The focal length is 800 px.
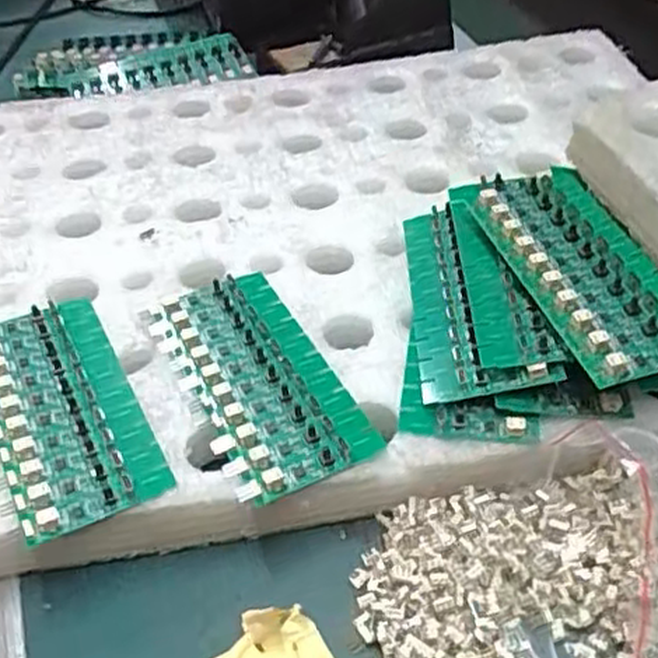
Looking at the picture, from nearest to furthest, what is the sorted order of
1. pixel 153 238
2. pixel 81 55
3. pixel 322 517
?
pixel 322 517
pixel 153 238
pixel 81 55

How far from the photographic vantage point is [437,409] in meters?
0.356

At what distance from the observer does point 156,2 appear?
2.527ft

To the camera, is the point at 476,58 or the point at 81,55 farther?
the point at 81,55

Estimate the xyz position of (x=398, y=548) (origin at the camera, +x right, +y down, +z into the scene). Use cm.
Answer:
(3.0, 9.4, 33.8)

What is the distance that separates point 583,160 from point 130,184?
10.65 inches

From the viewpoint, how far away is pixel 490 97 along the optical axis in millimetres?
559

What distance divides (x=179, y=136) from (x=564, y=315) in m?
0.313

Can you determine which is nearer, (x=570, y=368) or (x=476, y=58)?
(x=570, y=368)

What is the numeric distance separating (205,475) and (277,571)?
0.175 feet

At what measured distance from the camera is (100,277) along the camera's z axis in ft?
1.468

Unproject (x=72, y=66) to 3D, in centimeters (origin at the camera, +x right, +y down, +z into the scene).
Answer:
(-20.3, -20.8, 65.7)

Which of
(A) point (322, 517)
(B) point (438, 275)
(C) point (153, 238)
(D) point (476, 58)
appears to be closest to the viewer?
(A) point (322, 517)

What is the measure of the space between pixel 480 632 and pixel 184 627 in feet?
0.399

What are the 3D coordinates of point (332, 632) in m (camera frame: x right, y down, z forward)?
(0.001, 0.124, 0.322)

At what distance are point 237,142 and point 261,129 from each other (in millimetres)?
21

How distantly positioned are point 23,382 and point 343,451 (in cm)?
15.7

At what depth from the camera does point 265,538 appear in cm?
35.9

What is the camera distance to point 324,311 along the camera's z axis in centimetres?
41.8

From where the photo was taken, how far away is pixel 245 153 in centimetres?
52.6

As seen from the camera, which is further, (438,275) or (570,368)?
(438,275)

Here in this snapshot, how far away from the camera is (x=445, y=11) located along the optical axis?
2.105ft

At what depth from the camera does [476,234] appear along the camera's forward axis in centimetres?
41.2
